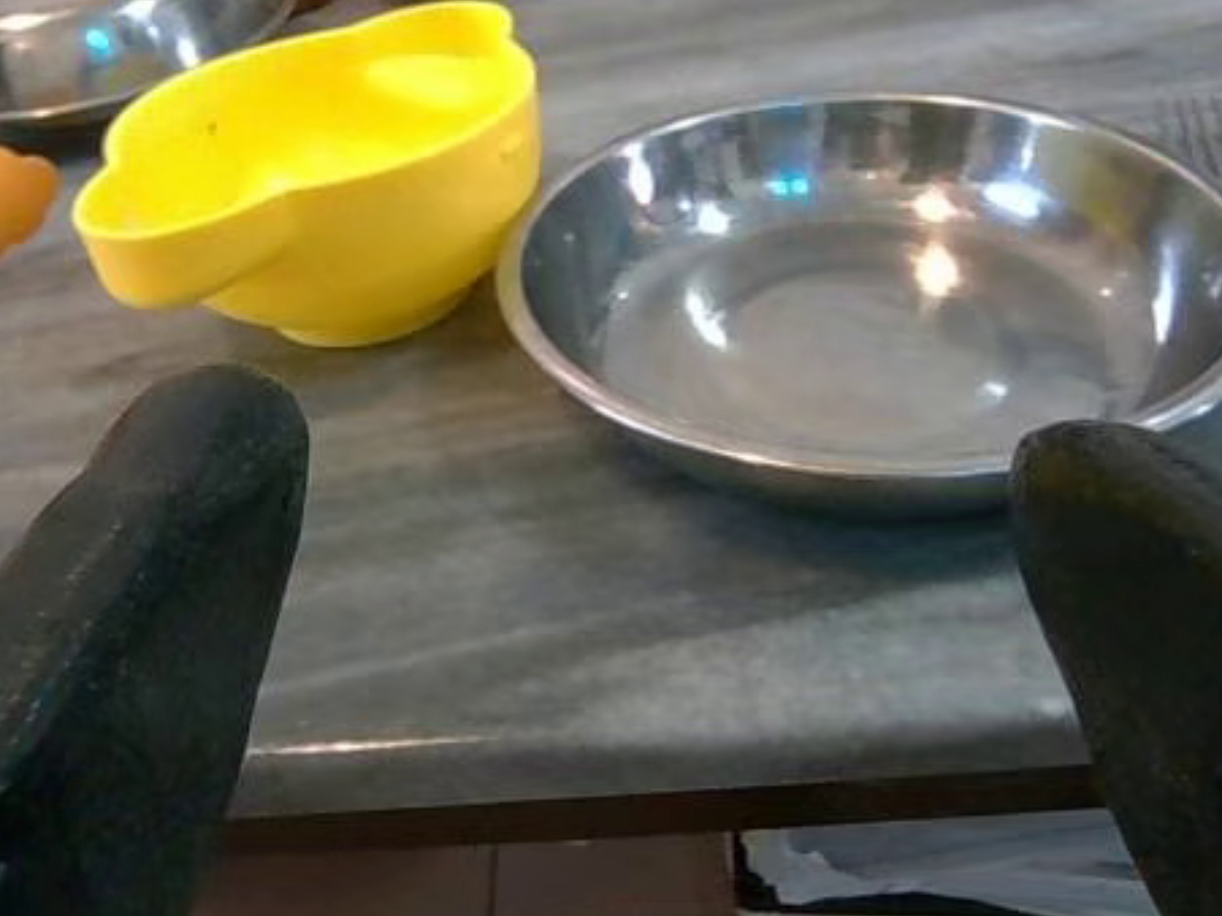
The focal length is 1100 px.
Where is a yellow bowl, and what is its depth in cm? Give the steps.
Pixel: (318, 185)
Opposite edges: (90, 253), (536, 138)
Span in the image = √((536 - 90)² + (253 - 138)²) = 461 px
Real span ≈ 10.3 cm
Depth = focal length · real span / span in the image = 1100 · 10.3 / 461 = 24.6 cm
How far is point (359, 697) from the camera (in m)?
0.195
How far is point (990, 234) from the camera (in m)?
0.275
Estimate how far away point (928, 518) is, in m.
0.204
